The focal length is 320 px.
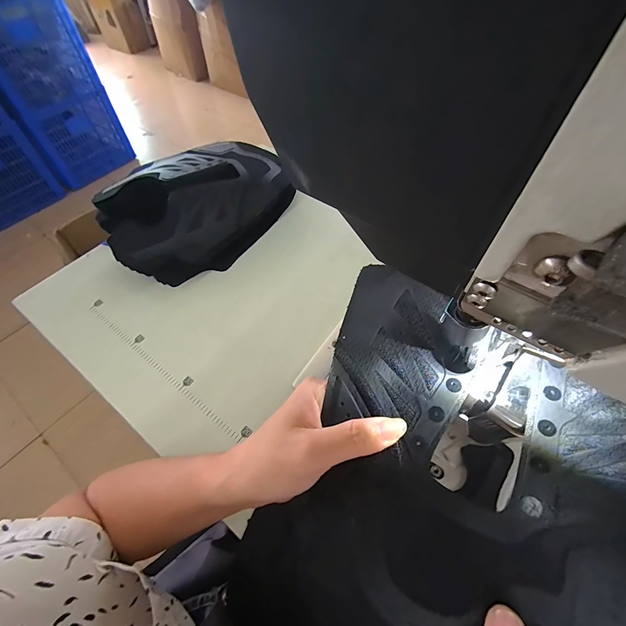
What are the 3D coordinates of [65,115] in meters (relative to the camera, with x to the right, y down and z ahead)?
(-1.422, -1.137, 1.834)

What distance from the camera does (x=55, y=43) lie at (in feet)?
5.839

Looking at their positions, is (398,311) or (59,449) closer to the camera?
(398,311)

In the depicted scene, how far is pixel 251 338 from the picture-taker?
17.08 inches

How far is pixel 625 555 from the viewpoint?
5.70 inches

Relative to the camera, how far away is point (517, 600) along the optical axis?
0.155 meters

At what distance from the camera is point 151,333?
0.438 meters

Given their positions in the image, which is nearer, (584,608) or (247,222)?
(584,608)

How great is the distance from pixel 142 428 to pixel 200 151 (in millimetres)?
426

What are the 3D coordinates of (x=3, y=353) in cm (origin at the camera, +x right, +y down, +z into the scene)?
(-123.8, 16.3, 127.7)

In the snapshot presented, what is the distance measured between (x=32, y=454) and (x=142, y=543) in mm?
1200

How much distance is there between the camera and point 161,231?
44.4 cm

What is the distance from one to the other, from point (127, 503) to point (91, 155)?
2.532 meters

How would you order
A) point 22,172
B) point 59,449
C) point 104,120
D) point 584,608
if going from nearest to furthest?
point 584,608 < point 59,449 < point 22,172 < point 104,120

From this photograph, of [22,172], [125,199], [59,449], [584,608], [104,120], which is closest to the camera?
[584,608]

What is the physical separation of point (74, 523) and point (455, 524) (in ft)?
0.886

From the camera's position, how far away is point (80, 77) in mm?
1864

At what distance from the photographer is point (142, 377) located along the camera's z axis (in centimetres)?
40.1

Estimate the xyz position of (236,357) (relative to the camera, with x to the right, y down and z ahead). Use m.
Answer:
(-0.101, 0.058, 0.420)

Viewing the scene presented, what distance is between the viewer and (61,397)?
1175 millimetres

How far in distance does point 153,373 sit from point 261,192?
298 millimetres

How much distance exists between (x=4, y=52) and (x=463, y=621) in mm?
2682
